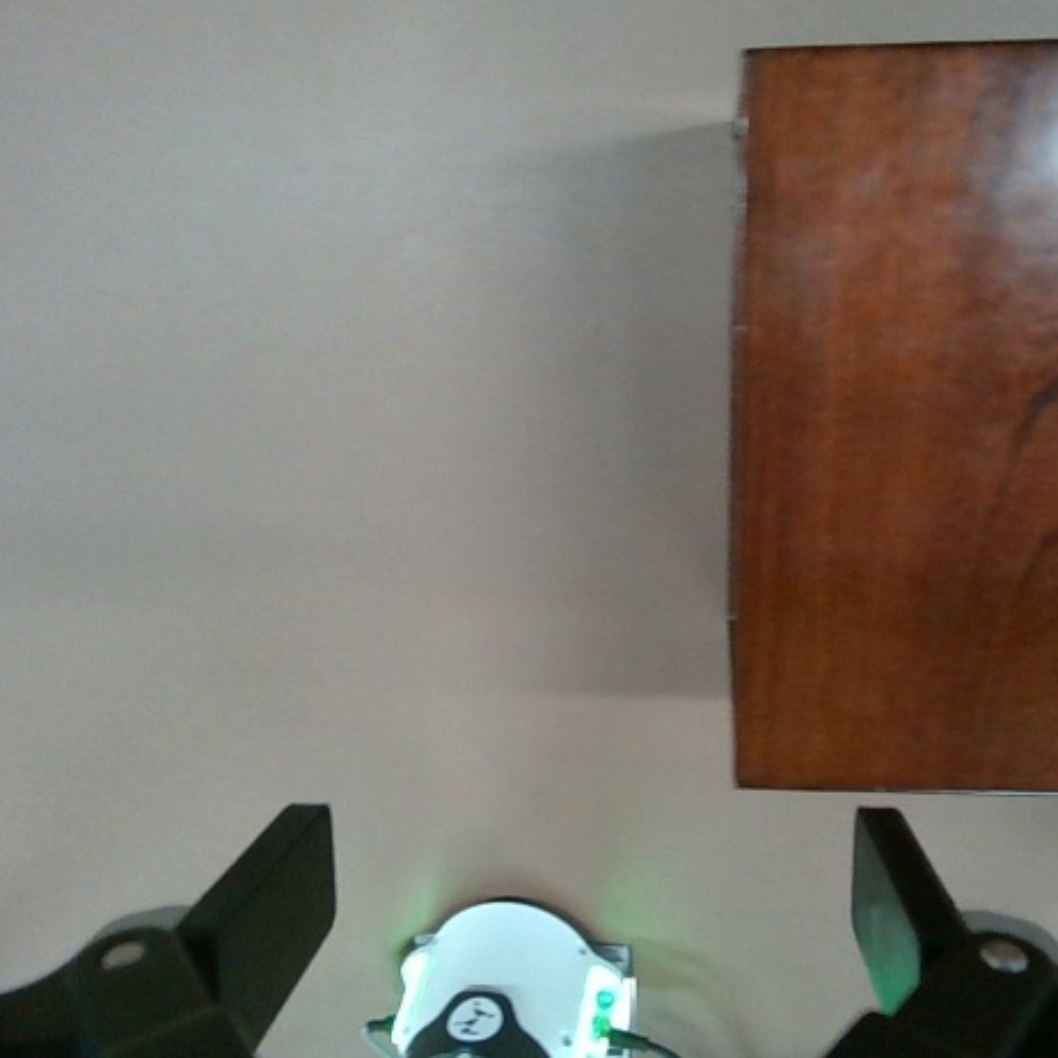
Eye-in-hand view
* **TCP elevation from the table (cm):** 47
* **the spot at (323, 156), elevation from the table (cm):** 0
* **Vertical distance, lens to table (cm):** 61
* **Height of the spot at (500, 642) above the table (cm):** 0
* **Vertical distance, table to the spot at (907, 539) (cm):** 21
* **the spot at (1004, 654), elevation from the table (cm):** 21
